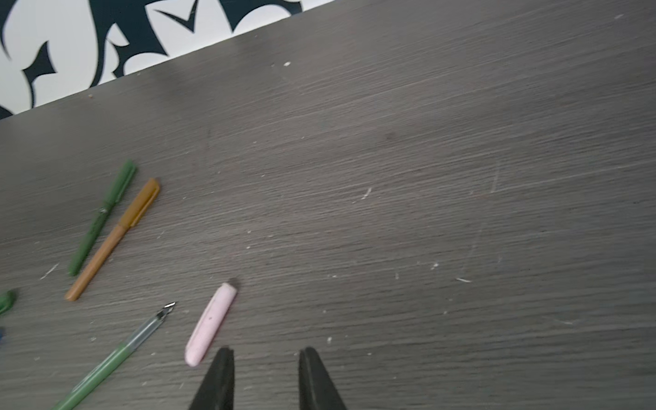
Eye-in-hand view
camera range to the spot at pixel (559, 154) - 263 mm.
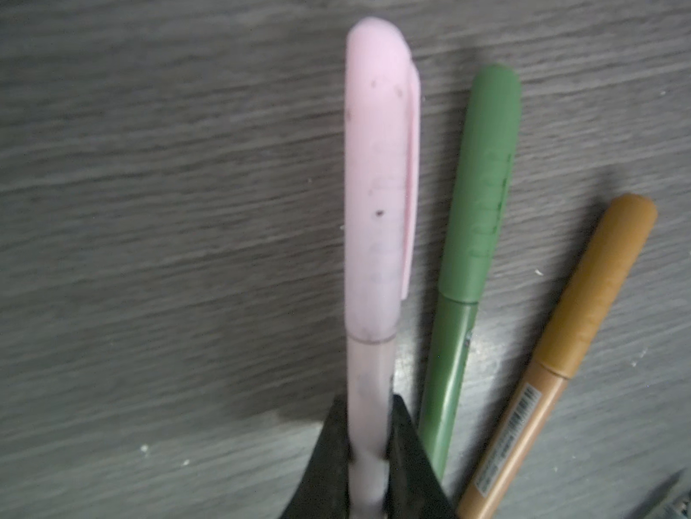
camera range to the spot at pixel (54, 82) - 70 mm.
